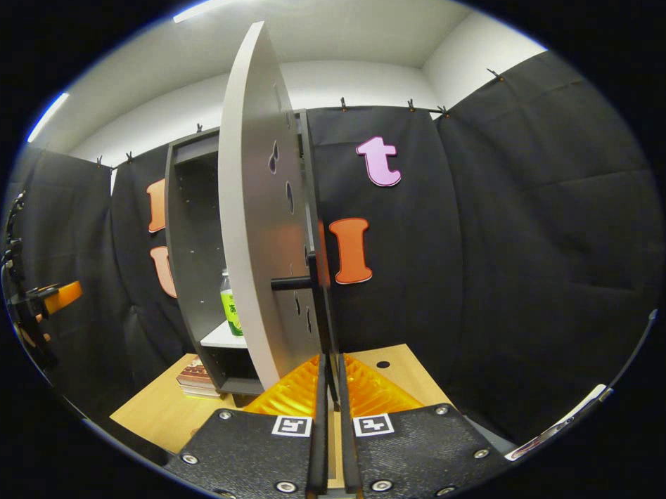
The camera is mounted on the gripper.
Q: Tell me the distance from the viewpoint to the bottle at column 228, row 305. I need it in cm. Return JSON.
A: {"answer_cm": 21.3}
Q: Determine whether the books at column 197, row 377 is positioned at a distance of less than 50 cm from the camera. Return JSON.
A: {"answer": true}
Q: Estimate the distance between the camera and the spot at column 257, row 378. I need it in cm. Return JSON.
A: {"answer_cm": 23.3}
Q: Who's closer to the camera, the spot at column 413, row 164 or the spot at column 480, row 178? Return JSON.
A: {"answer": "spot at column 480, row 178"}
